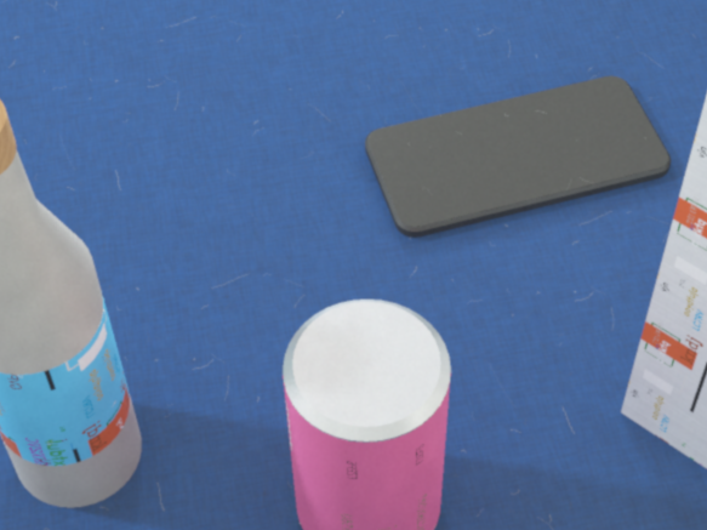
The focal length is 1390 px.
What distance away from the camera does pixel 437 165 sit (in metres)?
0.756

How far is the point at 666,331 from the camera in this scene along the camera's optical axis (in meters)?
0.603

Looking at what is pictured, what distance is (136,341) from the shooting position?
70.0 cm

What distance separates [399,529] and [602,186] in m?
0.245

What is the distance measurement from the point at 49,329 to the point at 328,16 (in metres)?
0.363

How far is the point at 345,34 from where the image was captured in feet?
2.720

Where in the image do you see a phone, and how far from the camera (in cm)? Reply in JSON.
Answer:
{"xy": [514, 155], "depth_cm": 75.9}

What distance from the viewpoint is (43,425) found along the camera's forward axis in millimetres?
585

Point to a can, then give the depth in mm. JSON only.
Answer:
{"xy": [368, 429], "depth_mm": 529}

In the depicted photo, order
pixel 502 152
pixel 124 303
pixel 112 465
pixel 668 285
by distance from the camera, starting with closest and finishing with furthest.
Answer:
pixel 668 285 < pixel 112 465 < pixel 124 303 < pixel 502 152

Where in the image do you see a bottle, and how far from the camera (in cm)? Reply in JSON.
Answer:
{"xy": [28, 312], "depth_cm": 52.9}

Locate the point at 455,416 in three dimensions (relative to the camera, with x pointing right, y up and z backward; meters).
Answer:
(0.049, -0.073, -0.672)

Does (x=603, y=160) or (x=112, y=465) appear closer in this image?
(x=112, y=465)

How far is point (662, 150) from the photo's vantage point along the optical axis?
2.492ft

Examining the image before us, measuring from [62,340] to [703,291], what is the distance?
258mm

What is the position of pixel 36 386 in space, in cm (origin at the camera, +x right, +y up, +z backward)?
(-12.7, -4.9, -56.1)

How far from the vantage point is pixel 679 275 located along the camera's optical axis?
0.571m

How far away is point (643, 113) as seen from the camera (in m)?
0.776

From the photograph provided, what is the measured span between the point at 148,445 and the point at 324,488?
0.416 ft

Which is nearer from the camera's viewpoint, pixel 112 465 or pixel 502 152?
pixel 112 465
